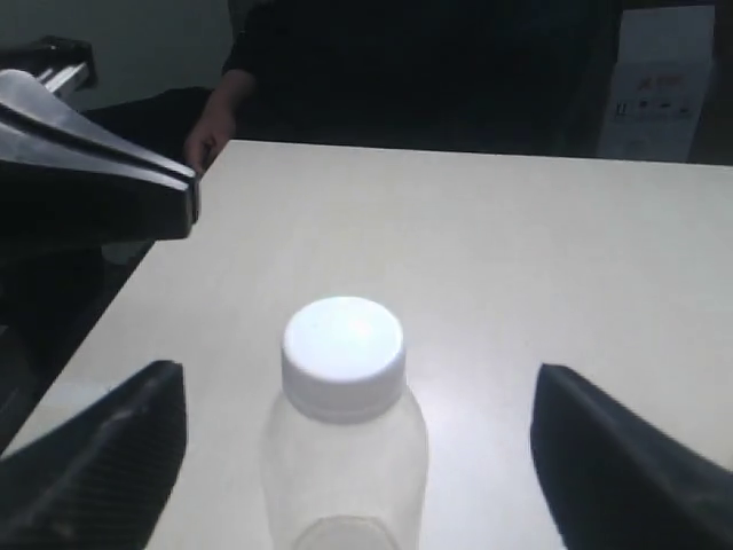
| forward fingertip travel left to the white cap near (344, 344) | 4.9 centimeters |
